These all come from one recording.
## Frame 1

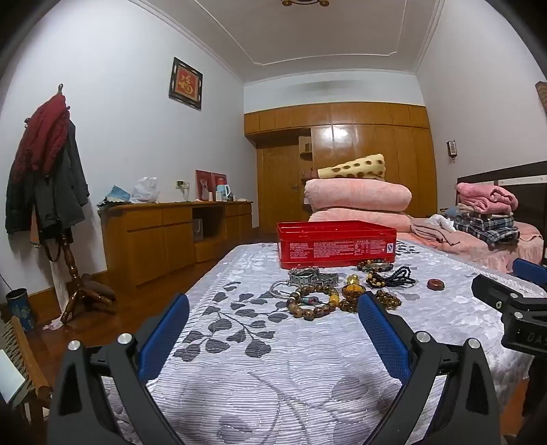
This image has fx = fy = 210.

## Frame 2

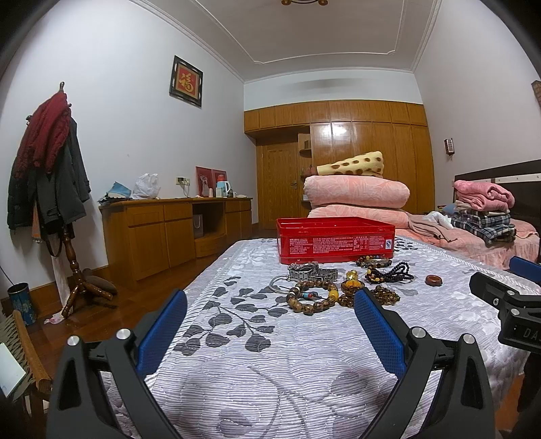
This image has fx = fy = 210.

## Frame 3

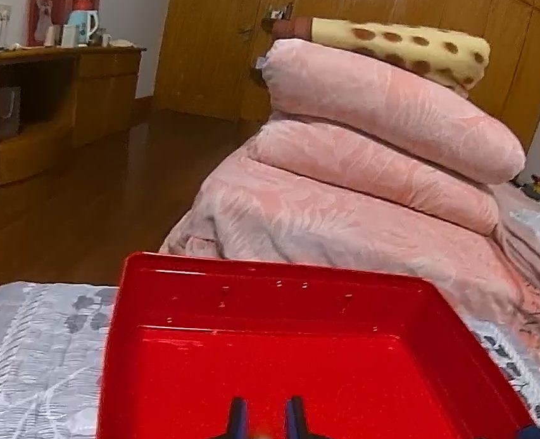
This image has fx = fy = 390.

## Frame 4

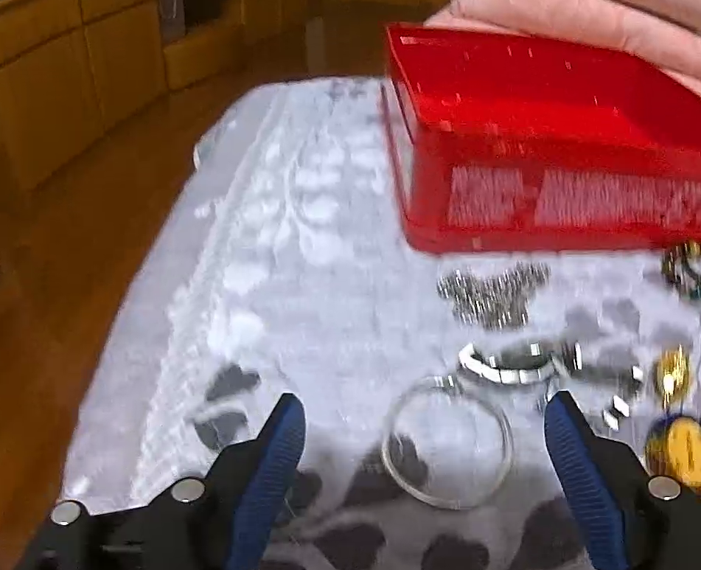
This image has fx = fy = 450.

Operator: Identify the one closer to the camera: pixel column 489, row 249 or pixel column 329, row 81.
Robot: pixel column 489, row 249
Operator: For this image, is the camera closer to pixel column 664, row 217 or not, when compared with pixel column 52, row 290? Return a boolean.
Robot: true
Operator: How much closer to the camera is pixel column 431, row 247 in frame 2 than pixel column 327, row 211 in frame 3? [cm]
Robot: 34 cm
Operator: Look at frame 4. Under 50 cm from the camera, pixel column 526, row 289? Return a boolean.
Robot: true
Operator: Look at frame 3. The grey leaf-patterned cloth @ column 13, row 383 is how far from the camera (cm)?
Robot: about 20 cm
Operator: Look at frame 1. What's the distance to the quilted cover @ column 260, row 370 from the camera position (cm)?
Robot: about 13 cm
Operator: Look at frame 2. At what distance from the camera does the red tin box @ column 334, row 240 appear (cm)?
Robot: about 38 cm
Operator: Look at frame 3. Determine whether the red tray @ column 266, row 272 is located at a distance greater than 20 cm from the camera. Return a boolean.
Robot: true
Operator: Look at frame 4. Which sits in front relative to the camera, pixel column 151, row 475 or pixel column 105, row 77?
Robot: pixel column 151, row 475
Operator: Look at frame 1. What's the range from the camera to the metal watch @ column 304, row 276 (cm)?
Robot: about 30 cm
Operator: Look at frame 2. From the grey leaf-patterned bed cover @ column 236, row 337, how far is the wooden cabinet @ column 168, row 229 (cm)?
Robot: about 172 cm
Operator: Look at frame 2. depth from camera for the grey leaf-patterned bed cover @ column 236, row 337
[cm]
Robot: about 16 cm
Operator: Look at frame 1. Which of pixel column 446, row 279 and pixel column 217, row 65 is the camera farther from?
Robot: pixel column 217, row 65
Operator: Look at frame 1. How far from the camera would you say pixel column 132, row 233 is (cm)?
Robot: about 129 cm
